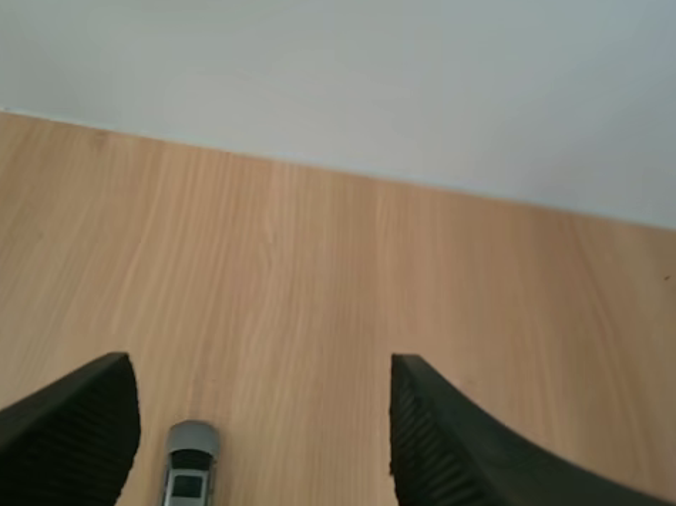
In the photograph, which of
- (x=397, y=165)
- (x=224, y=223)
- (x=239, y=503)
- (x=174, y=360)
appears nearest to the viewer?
(x=239, y=503)

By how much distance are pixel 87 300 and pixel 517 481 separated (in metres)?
0.314

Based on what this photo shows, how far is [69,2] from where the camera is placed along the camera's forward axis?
32.5 cm

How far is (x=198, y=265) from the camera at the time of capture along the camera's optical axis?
14.25 inches

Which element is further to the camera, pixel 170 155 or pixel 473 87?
pixel 170 155

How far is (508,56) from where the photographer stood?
345mm

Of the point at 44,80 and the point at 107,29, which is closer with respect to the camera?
the point at 107,29

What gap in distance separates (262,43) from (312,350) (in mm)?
197

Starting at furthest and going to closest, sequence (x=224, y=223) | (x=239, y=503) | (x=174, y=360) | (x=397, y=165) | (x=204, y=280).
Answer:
(x=397, y=165) → (x=224, y=223) → (x=204, y=280) → (x=174, y=360) → (x=239, y=503)

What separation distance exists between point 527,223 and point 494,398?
0.517 ft

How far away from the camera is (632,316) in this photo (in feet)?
1.356

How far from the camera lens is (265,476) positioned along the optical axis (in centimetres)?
29.8

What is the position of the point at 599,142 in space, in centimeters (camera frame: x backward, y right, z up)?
(-40.2, 19.1, 8.1)

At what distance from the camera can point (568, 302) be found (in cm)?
40.8

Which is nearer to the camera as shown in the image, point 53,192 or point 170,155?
point 53,192

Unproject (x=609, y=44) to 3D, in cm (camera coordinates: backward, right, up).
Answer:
(-33.5, 16.8, 12.9)

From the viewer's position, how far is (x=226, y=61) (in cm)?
35.7

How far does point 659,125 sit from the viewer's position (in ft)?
1.267

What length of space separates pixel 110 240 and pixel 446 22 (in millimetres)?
254

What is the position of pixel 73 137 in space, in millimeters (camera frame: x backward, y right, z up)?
(-401, -197, 86)

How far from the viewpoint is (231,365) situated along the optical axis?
0.329 m

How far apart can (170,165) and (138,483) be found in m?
0.220

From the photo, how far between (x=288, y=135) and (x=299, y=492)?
9.57 inches
